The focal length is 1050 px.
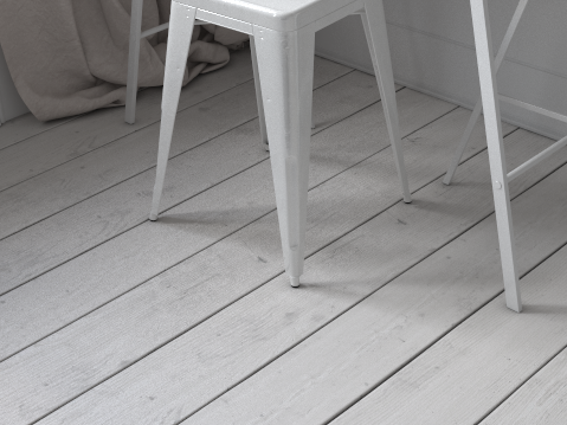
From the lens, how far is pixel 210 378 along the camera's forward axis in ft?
5.96

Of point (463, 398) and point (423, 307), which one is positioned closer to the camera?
point (463, 398)

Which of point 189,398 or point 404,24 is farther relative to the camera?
point 404,24

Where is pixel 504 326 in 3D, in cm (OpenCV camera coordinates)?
(40, 21, 193)

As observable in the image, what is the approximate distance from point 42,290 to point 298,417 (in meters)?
0.61

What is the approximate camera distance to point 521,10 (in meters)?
2.04

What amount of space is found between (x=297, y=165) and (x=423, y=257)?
356 mm

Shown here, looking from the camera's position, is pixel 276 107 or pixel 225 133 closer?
pixel 276 107

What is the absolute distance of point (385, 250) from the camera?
2.14 meters

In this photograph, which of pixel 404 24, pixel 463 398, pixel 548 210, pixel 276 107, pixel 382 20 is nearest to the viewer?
pixel 463 398

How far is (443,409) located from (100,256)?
0.78 m

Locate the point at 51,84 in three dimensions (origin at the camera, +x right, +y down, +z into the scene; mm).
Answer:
(-594, -327, 2655)

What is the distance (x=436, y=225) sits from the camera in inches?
87.4

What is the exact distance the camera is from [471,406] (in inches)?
69.0

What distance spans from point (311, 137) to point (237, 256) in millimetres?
530

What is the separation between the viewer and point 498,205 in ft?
6.20

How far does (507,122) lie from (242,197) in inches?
28.4

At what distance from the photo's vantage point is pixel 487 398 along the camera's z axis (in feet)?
5.80

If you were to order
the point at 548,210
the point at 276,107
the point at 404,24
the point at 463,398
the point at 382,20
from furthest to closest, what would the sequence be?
the point at 404,24, the point at 548,210, the point at 382,20, the point at 276,107, the point at 463,398

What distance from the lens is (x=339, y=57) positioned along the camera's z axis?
2.94 m

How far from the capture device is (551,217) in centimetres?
224

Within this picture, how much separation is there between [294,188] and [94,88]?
36.9 inches

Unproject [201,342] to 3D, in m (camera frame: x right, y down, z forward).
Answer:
(-0.15, 0.24, 1.90)
